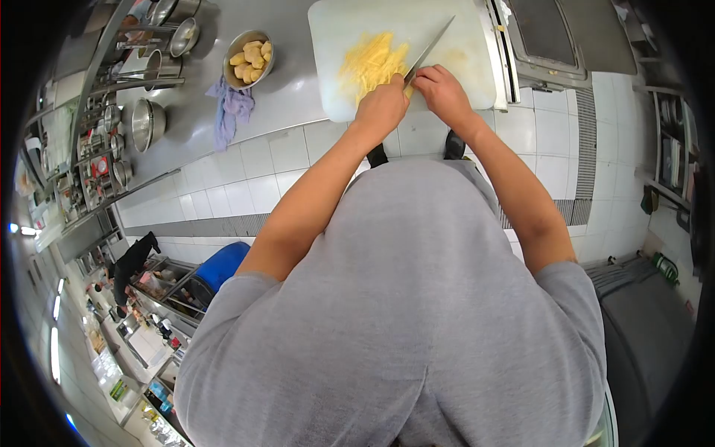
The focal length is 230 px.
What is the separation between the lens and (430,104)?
0.390 meters

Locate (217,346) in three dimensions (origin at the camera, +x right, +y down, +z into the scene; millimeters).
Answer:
(-131, 112, 156)

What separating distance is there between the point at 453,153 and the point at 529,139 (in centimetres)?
55.1

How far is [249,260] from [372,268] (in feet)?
0.696

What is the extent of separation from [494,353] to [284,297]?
0.184 metres

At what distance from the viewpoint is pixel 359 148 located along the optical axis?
35.3 cm

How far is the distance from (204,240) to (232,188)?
105.4 centimetres

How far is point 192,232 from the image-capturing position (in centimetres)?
222.0

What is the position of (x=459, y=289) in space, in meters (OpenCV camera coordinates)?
(0.081, 0.054, 0.171)

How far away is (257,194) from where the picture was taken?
1.747 m

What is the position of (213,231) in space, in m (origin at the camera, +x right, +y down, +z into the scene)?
(-1.624, 0.082, 2.133)

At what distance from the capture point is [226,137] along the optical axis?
592 mm

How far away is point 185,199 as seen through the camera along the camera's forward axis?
199.4 centimetres

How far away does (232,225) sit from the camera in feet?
6.768

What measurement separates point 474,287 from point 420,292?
51 millimetres

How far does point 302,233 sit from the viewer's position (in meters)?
0.341

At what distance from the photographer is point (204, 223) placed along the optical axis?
210.9cm
